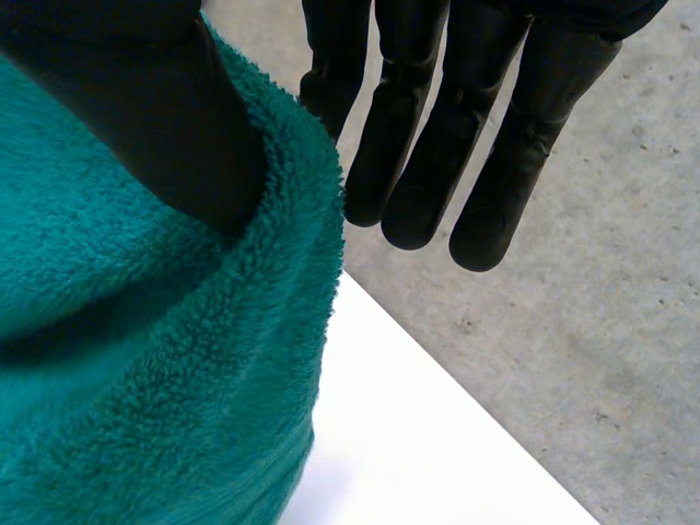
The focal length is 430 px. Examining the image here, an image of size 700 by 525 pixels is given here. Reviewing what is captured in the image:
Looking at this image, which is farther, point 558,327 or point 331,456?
point 558,327

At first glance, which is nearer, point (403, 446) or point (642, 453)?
point (403, 446)

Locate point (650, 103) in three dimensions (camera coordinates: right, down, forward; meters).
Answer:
(0.364, -0.186, 0.510)

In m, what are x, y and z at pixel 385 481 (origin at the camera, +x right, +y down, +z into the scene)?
(0.035, 0.196, 0.378)

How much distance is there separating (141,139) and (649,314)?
61.3cm

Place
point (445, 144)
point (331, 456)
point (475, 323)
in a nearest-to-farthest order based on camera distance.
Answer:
point (445, 144)
point (331, 456)
point (475, 323)

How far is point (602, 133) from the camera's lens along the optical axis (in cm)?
53.6

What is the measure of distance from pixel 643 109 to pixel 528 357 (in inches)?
13.43

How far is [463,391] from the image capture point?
2.050ft

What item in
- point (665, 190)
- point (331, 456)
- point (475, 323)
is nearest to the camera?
point (331, 456)

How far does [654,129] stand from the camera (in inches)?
20.07

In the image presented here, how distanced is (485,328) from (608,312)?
15.7cm

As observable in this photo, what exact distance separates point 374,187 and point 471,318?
0.526 m

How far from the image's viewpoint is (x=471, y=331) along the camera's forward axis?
2.055 feet

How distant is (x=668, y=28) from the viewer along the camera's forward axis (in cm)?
49.9

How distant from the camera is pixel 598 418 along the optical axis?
551 mm

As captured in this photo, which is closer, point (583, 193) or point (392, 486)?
point (392, 486)

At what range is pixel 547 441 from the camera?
582mm

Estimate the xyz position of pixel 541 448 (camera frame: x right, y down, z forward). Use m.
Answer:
(0.268, 0.261, 0.586)

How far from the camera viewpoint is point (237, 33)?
0.816 meters

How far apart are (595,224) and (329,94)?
519 millimetres

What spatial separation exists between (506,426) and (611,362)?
165 millimetres

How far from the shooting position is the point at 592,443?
0.557m
